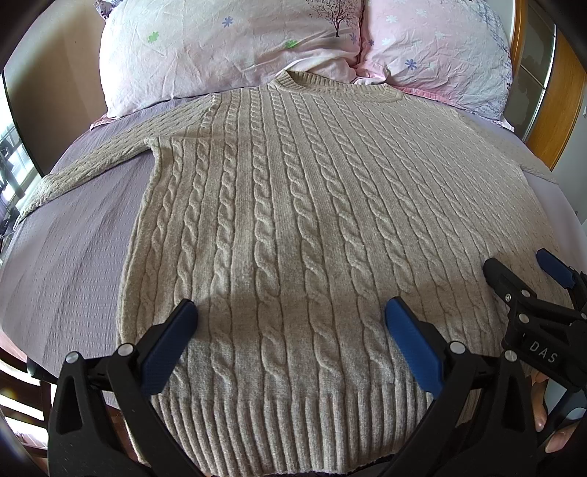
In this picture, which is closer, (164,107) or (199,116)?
(199,116)

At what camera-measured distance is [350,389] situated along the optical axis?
8.7 centimetres

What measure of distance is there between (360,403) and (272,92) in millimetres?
378

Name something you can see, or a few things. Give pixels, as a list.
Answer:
- bed [73,264]

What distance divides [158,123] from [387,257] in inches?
13.21

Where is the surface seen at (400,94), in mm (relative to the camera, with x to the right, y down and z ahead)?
(194, -263, 309)

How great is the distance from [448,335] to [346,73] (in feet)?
1.391

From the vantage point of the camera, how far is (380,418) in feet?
0.251

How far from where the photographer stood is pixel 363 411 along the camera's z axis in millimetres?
80

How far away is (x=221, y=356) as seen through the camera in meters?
0.096

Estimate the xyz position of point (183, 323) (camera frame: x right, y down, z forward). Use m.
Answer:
(-0.050, 0.039, 0.090)

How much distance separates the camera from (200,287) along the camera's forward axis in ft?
0.383

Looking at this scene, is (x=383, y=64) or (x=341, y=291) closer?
(x=341, y=291)

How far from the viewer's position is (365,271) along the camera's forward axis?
12.3cm

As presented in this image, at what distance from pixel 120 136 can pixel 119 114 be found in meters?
0.144

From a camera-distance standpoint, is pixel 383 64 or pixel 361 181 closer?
pixel 361 181

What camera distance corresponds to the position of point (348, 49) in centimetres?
30.4

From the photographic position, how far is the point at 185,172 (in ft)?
0.571
